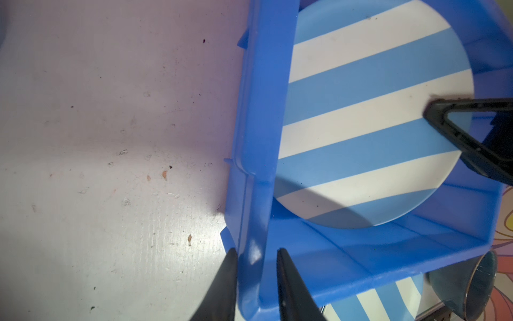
Input: Should the camera swing right or left to carry the plate at pixel x=380, y=58 away from the centre of the view?
Output: left
Input: Which side of centre, right or left, is the only one the part of the plate at pixel x=380, y=58 is present in?
Output: right
